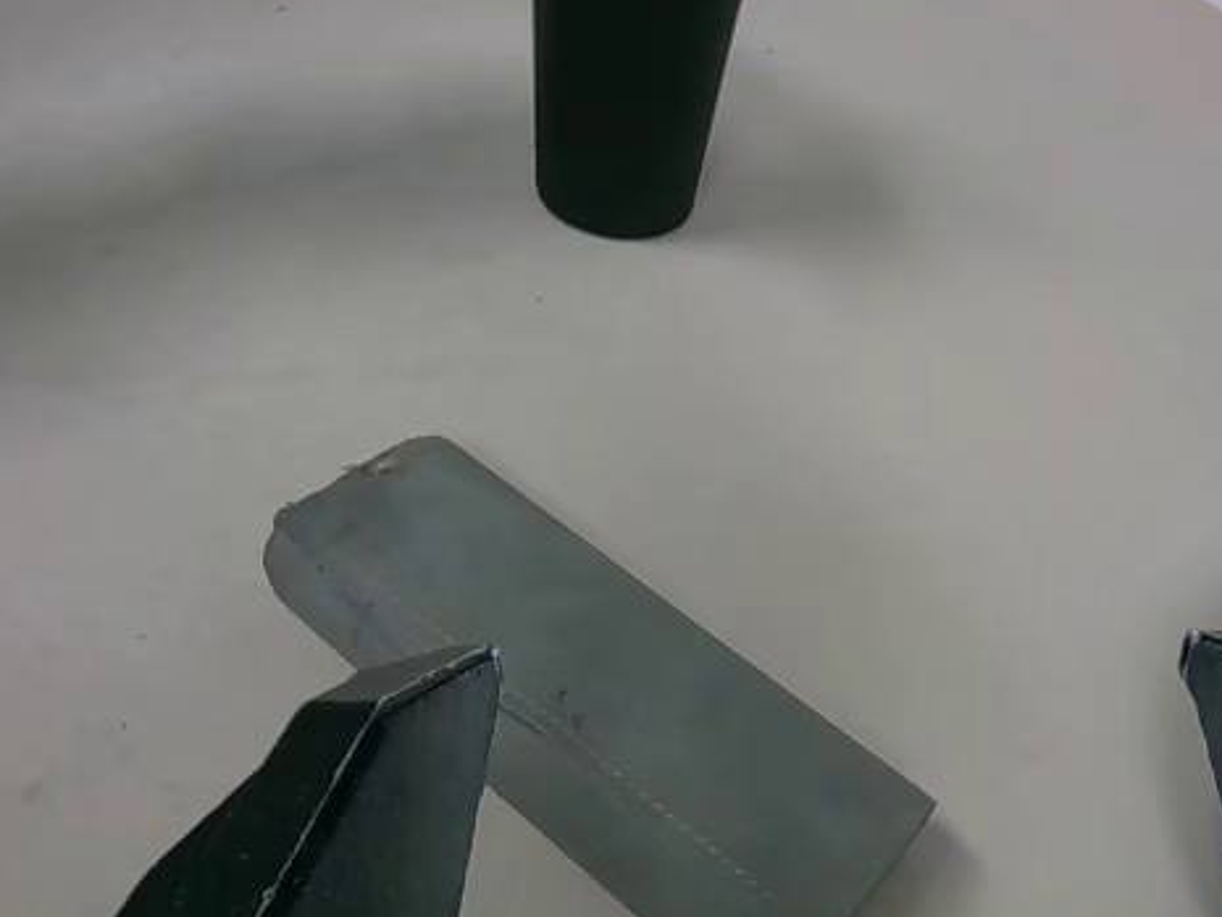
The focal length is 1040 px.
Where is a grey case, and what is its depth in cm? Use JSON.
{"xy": [739, 821], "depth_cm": 20.0}
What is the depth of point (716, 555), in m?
0.28
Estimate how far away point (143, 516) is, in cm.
25.1
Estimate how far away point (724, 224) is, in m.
0.37
